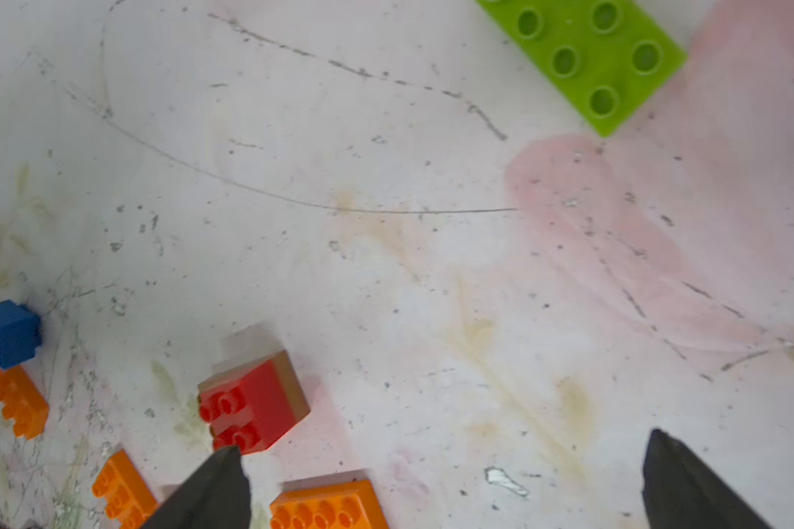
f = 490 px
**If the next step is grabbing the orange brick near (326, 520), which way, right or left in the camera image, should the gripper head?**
left

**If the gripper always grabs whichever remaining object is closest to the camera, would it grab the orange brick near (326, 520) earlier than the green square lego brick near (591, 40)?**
no

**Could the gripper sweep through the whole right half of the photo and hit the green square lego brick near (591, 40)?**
yes

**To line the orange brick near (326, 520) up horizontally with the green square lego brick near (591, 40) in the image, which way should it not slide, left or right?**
left

